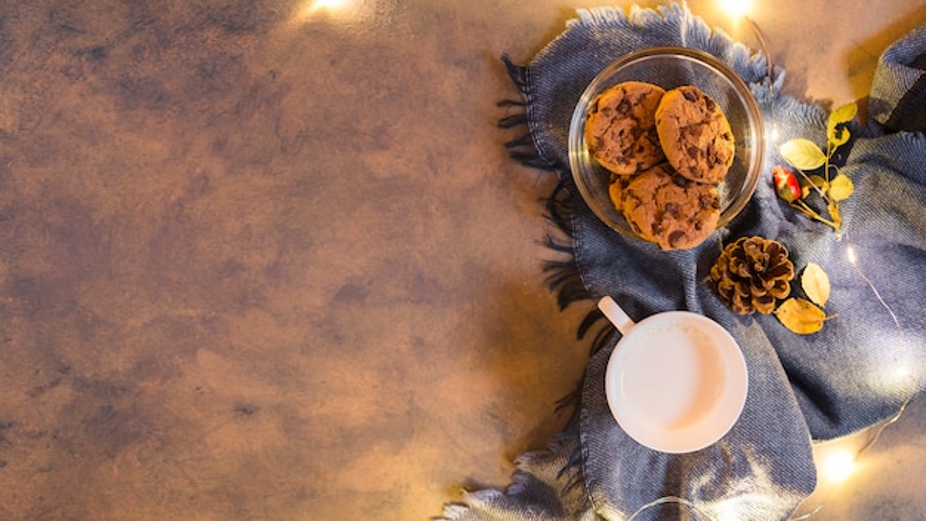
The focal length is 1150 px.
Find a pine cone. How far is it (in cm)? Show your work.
Location: (753, 274)
Opposite edges: (718, 292), (789, 259)
Size in the image = √((789 − 718)² + (292 − 259)²) = 78 px
Real size ≈ 5.2 cm
Depth = focal length × real size / size in the image = 1150 × 5.2 / 78 = 76.7 cm
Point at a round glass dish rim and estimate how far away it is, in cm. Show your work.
Location: (704, 61)
Opposite edges: (570, 123), (764, 126)
Size in the image = √((764 − 570)² + (126 − 123)²) = 194 px
Real size ≈ 12.8 cm
Depth = focal length × real size / size in the image = 1150 × 12.8 / 194 = 75.9 cm
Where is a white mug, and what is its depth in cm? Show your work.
Location: (673, 379)
Opposite edges: (601, 299), (724, 434)
Size in the image = √((724 − 601)² + (434 − 299)²) = 183 px
Real size ≈ 12.1 cm
Depth = focal length × real size / size in the image = 1150 × 12.1 / 183 = 76.0 cm
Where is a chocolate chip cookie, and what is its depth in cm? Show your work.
Location: (670, 207)
Opposite edges: (622, 193), (716, 222)
Size in the image = √((716 − 622)² + (222 − 193)²) = 98 px
Real size ≈ 6.3 cm
Depth = focal length × real size / size in the image = 1150 × 6.3 / 98 = 73.9 cm
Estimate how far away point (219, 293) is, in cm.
79.3
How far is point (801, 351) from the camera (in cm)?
79.1
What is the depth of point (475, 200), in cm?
79.8
